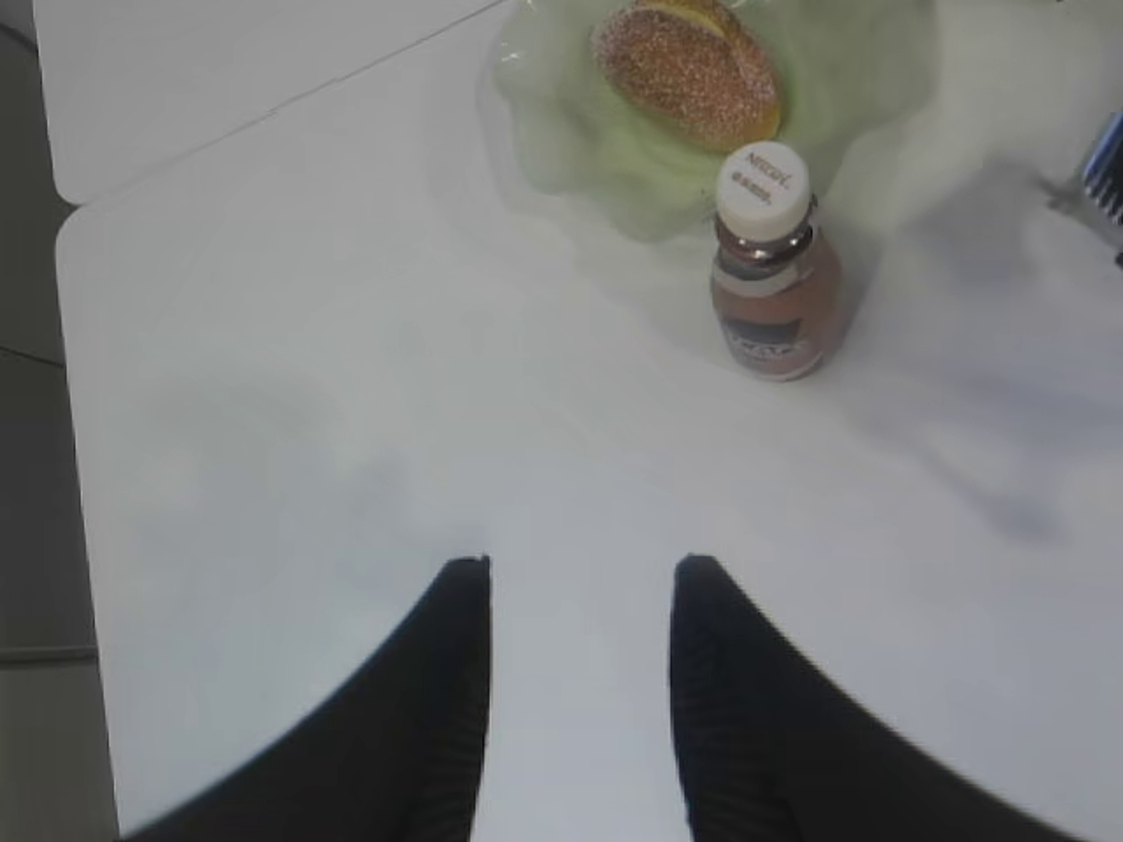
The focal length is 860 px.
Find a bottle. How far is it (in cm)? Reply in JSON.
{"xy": [778, 271], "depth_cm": 33.0}
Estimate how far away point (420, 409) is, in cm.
49.8
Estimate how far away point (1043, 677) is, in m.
0.374
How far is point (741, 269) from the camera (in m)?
0.333
